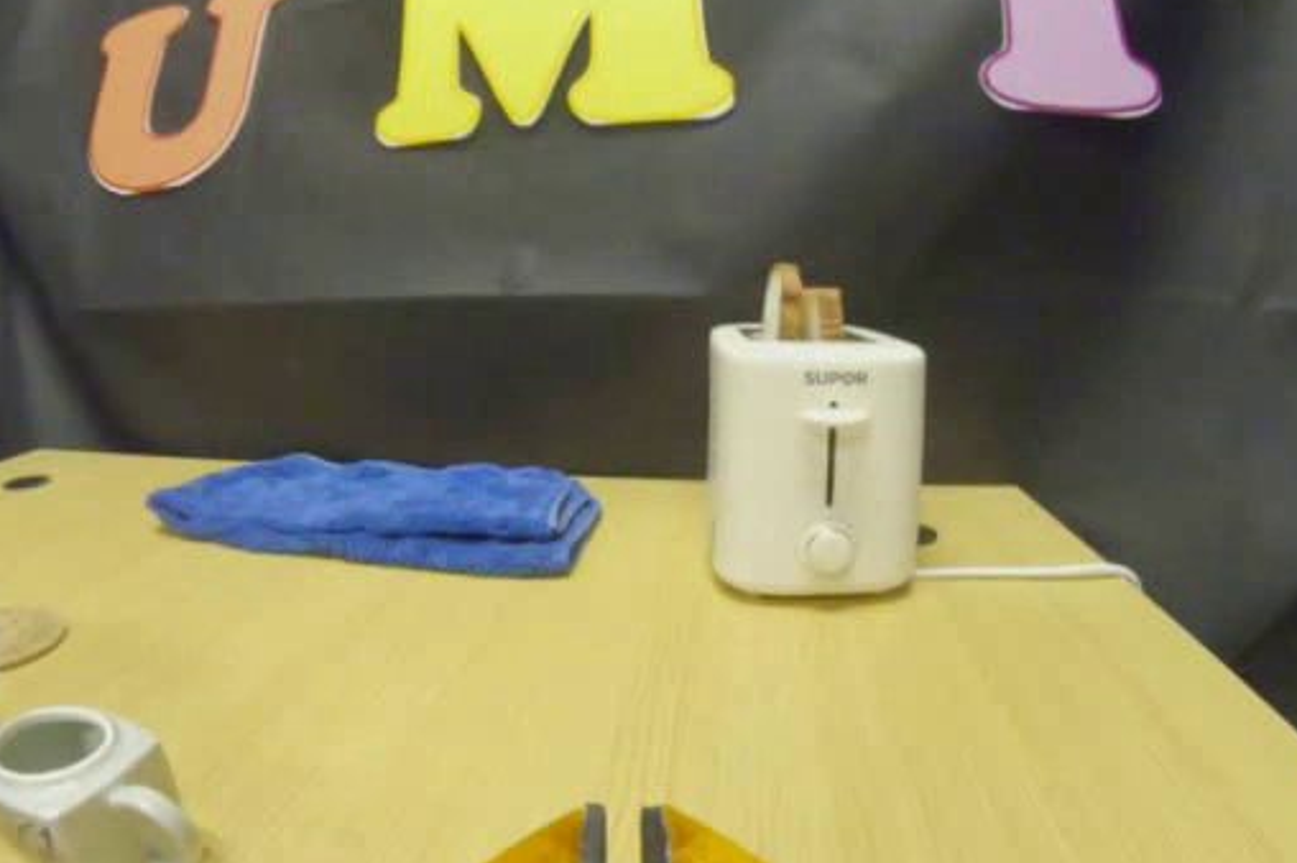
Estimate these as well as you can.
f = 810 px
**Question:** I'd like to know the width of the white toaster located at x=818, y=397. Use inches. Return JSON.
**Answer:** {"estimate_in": 4.9}

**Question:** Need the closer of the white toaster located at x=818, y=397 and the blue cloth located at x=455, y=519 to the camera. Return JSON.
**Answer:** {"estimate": "white toaster"}

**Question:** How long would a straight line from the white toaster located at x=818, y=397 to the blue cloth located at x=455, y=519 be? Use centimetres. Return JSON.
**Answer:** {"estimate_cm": 26.6}

